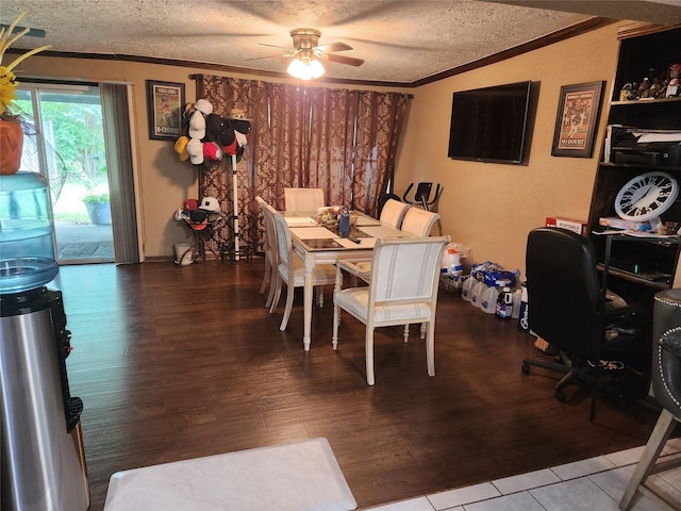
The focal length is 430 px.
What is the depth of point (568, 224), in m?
3.31
